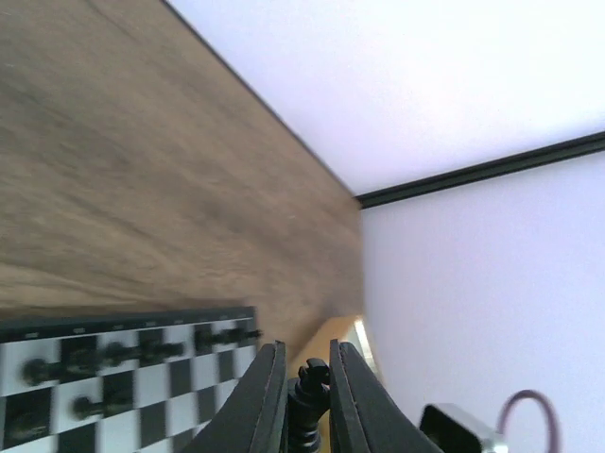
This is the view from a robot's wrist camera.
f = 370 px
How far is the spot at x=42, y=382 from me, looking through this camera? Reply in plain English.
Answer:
Maybe 9.8 in.
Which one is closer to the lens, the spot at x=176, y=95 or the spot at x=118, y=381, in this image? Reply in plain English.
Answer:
Closer: the spot at x=118, y=381
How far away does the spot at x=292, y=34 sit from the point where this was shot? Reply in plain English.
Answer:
It's about 21.2 in away.
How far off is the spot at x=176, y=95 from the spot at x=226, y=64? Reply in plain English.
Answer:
roughly 6.4 in
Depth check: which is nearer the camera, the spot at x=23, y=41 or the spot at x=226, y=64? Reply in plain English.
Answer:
The spot at x=23, y=41 is closer to the camera.
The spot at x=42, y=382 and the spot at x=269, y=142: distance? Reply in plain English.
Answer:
Roughly 18.0 in in a straight line.
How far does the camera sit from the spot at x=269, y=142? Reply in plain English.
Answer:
That's 24.2 in.
